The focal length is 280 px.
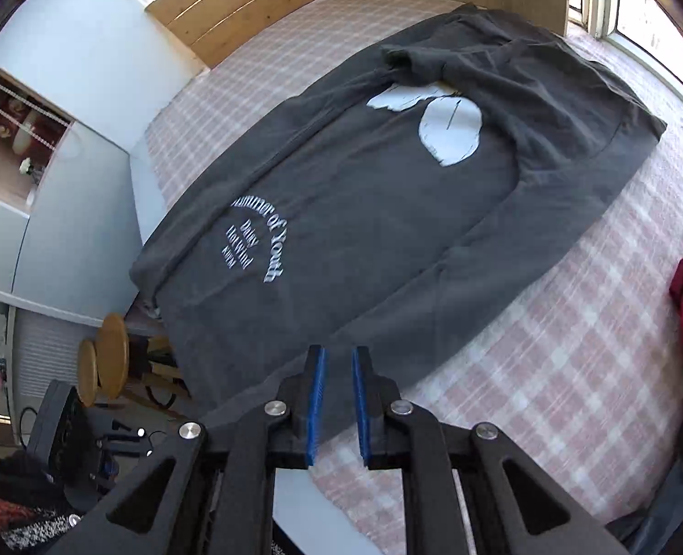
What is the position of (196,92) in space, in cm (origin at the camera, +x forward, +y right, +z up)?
(43.1, -30.1, 39.1)

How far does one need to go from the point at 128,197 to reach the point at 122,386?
0.527m

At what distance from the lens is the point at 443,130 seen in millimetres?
193

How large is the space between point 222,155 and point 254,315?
0.194 meters

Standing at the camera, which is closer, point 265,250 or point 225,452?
point 225,452

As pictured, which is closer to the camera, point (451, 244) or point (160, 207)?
point (451, 244)

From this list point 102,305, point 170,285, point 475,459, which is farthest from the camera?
point 102,305

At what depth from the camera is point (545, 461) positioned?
0.114 meters

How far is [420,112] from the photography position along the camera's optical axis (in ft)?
0.671

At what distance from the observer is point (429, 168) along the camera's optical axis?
190 mm

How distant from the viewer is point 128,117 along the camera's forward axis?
0.461 metres

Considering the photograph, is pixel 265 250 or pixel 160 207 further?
pixel 160 207

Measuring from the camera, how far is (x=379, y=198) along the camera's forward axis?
0.200 m

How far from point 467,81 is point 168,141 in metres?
0.481

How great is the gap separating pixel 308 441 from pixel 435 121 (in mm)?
235

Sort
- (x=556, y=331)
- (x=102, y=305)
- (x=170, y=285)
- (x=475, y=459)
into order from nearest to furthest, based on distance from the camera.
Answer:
(x=475, y=459) < (x=556, y=331) < (x=170, y=285) < (x=102, y=305)

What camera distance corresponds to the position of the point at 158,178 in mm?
358

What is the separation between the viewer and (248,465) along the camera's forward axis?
5.3 centimetres

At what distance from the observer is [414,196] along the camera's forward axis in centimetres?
18.9

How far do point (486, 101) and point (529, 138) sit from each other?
53 mm

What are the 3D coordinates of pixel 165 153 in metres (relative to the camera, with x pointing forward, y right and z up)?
(0.381, -0.306, 0.218)

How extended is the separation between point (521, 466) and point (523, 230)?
5.59 inches

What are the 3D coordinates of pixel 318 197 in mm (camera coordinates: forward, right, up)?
(221, -18, 65)
